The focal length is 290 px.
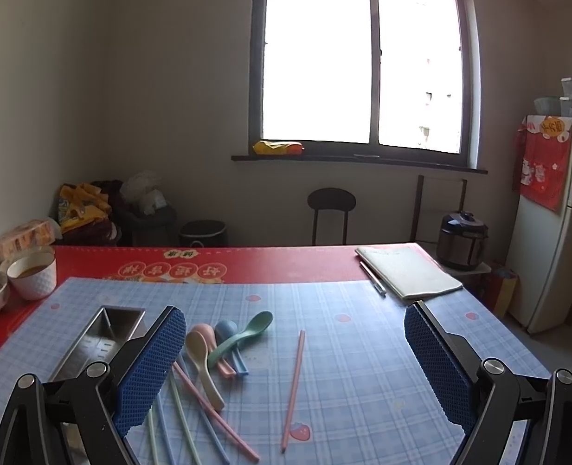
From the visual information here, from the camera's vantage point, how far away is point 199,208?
1458 millimetres

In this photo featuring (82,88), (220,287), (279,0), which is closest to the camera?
(220,287)

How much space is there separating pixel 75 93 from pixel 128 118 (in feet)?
1.144

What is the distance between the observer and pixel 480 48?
1.222m

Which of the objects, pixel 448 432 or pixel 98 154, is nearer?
pixel 448 432

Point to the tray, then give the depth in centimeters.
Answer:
(107, 338), 40.5 centimeters

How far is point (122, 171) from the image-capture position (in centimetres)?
136.3

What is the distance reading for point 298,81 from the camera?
4.668 ft

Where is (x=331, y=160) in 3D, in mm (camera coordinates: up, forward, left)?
(369, 1434, -233)

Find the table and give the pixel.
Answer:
[390, 389]

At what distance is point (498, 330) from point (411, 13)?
6.033ft

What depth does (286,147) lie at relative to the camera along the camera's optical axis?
1.385 m

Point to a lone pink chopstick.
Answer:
[293, 391]

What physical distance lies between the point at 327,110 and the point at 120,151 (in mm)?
1170

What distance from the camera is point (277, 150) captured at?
1388 mm

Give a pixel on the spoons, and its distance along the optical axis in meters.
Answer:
[223, 342], 0.421 meters

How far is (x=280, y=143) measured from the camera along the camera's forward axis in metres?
1.420

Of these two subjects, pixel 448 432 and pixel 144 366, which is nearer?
pixel 144 366

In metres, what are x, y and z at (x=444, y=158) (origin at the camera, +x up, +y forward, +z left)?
(0.470, 1.575, -1.002)

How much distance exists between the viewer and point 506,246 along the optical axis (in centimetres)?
165.3

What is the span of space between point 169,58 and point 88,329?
139.4 cm
